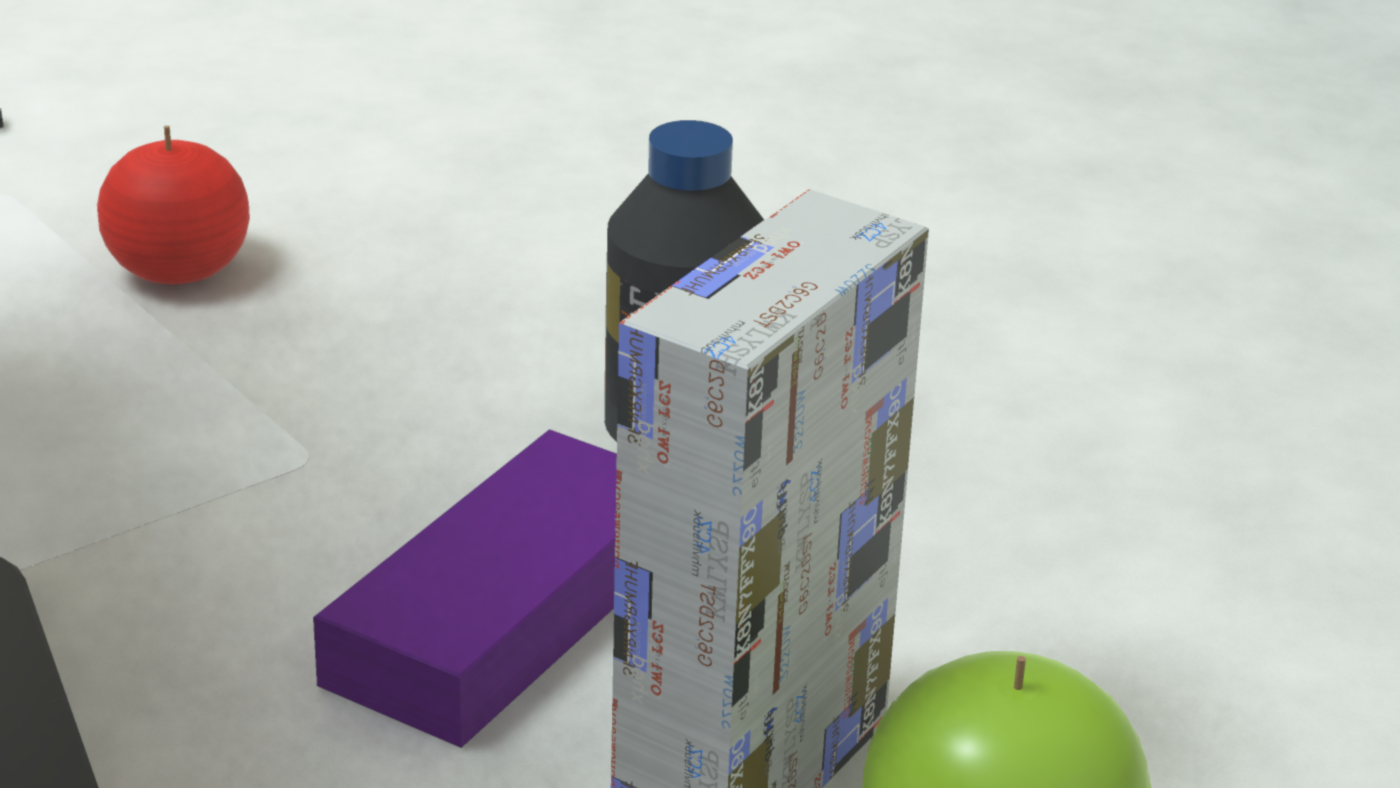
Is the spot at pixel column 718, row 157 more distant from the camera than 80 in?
No.

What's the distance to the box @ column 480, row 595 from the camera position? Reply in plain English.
About 33.7 in from the camera.

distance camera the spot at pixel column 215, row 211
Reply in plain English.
Depth: 41.4 in.

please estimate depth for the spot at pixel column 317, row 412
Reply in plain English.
Roughly 39.4 in.

